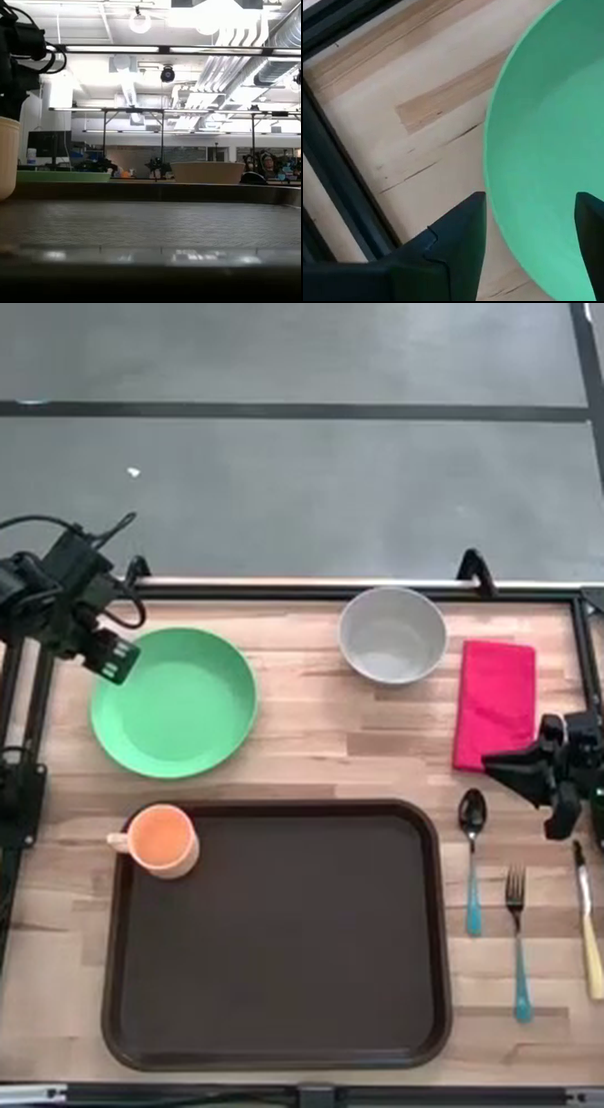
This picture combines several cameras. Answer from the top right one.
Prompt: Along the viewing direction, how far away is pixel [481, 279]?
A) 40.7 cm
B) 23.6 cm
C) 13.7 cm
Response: B)

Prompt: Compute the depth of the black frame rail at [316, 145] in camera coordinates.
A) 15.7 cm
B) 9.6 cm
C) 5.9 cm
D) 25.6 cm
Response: D)

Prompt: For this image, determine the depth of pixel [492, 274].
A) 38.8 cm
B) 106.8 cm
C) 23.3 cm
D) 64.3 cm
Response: C)

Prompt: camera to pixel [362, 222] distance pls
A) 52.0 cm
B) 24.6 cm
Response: B)

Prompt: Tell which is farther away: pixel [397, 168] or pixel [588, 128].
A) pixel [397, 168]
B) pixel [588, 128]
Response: A)

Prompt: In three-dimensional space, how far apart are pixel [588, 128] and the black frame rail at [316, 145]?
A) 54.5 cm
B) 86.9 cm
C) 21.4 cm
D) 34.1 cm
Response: C)

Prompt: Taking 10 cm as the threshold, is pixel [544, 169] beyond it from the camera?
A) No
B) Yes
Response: B)

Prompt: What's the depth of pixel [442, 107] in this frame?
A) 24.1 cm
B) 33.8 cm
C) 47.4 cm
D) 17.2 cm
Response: A)

